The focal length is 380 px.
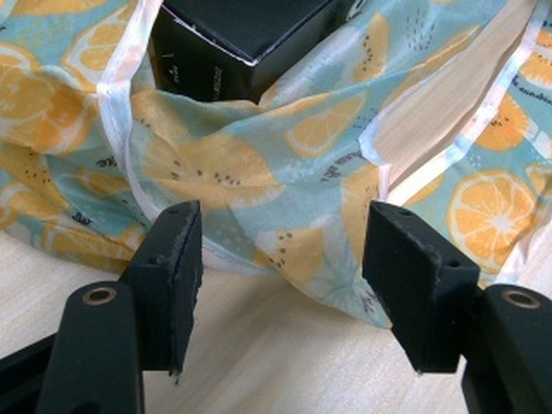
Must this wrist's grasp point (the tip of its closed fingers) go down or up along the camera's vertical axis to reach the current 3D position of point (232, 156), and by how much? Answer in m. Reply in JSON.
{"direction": "up", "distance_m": 0.022}

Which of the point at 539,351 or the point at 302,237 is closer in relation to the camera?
the point at 539,351

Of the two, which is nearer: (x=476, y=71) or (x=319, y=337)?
(x=319, y=337)

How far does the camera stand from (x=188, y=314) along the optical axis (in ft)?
0.265

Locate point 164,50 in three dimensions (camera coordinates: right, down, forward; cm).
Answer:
(-4.0, -5.6, 13.1)

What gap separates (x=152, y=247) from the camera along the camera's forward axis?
0.074 metres

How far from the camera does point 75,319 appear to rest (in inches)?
2.30

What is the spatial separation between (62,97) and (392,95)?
0.364ft

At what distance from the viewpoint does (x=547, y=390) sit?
1.99 inches

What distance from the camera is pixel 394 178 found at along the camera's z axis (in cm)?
16.3

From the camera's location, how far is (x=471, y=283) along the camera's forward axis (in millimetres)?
73

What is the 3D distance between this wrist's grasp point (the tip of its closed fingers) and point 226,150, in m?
0.030

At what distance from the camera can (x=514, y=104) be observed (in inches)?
7.54

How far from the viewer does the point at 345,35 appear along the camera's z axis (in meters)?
0.120

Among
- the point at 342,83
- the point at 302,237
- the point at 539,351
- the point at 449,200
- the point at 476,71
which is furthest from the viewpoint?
the point at 476,71

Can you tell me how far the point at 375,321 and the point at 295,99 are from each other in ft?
0.234

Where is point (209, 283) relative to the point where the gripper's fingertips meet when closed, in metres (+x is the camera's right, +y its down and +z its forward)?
(-0.027, 0.021, 0.027)

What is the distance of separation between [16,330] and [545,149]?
0.238m

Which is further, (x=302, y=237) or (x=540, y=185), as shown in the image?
(x=540, y=185)

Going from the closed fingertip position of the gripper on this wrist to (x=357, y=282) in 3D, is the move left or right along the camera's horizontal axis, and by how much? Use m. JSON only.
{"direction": "right", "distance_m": 0.020}

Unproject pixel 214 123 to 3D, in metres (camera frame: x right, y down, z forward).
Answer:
(-0.017, -0.023, 0.102)

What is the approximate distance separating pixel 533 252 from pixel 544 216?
0.018 meters

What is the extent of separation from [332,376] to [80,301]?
3.99 inches

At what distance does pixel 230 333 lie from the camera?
135 millimetres

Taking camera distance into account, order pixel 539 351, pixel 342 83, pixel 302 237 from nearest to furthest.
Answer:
pixel 539 351 < pixel 302 237 < pixel 342 83

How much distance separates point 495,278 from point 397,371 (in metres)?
0.057

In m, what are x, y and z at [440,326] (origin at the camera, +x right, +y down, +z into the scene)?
(0.032, 0.023, 0.075)
